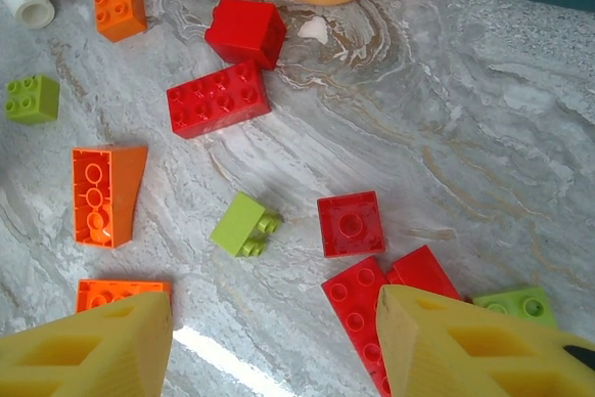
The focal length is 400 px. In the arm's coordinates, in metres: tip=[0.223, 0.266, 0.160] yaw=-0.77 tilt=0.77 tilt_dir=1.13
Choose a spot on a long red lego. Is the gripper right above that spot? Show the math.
Long red lego: at (360, 314)
Where the gripper would land: (345, 286)
Offset right in the picture: about 0.007 m
Offset up in the picture: about -0.013 m
Picture right, in the arm's axes = (cos(yaw), sin(yaw)) = (cos(-0.77), sin(-0.77)) = (0.718, -0.696)
Picture up, in the arm's axes = (-sin(yaw), cos(yaw)) = (0.696, 0.718)
Move = offset right * picture right + offset up * picture up = 0.007 * (0.718, -0.696) + (-0.013) * (0.696, 0.718) = (-0.004, -0.014) m
Goal = tip + move = (0.223, 0.266) + (-0.004, -0.014) = (0.219, 0.252) m
Distance to move = sqrt((-0.004)^2 + (-0.014)^2) = 0.015 m
Lined up (within 0.02 m)? 0.015 < 0.02, so yes
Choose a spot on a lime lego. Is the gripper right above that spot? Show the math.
Lime lego: at (244, 224)
Where the gripper would land: (345, 286)
Offset right in the picture: about -0.050 m
Offset up in the picture: about 0.033 m
Picture right, in the arm's axes = (cos(yaw), sin(yaw)) = (cos(-0.77), sin(-0.77)) = (0.718, -0.696)
Picture up, in the arm's axes = (-sin(yaw), cos(yaw)) = (0.696, 0.718)
Move = offset right * picture right + offset up * picture up = -0.050 * (0.718, -0.696) + 0.033 * (0.696, 0.718) = (-0.013, 0.058) m
Goal = tip + move = (0.223, 0.266) + (-0.013, 0.058) = (0.210, 0.324) m
Distance to move = sqrt((-0.013)^2 + 0.058^2) = 0.059 m
Lined up (within 0.02 m)? 0.059 >= 0.02, so no
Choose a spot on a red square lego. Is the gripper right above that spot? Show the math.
Red square lego: at (350, 224)
Where the gripper would land: (345, 286)
Offset right in the picture: about 0.005 m
Offset up in the picture: about 0.032 m
Picture right, in the arm's axes = (cos(yaw), sin(yaw)) = (cos(-0.77), sin(-0.77)) = (0.718, -0.696)
Picture up, in the arm's axes = (-sin(yaw), cos(yaw)) = (0.696, 0.718)
Move = offset right * picture right + offset up * picture up = 0.005 * (0.718, -0.696) + 0.032 * (0.696, 0.718) = (0.026, 0.019) m
Goal = tip + move = (0.223, 0.266) + (0.026, 0.019) = (0.249, 0.285) m
Distance to move = sqrt(0.026^2 + 0.019^2) = 0.032 m
Lined up (within 0.02 m)? 0.032 >= 0.02, so no
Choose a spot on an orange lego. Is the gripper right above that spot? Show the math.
Orange lego: at (120, 2)
Where the gripper would land: (345, 286)
Offset right in the picture: about -0.150 m
Offset up in the picture: about 0.201 m
Picture right, in the arm's axes = (cos(yaw), sin(yaw)) = (cos(-0.77), sin(-0.77)) = (0.718, -0.696)
Picture up, in the arm's axes = (-sin(yaw), cos(yaw)) = (0.696, 0.718)
Move = offset right * picture right + offset up * picture up = -0.150 * (0.718, -0.696) + 0.201 * (0.696, 0.718) = (0.032, 0.249) m
Goal = tip + move = (0.223, 0.266) + (0.032, 0.249) = (0.255, 0.515) m
Distance to move = sqrt(0.032^2 + 0.249^2) = 0.251 m
Lined up (within 0.02 m)? 0.251 >= 0.02, so no
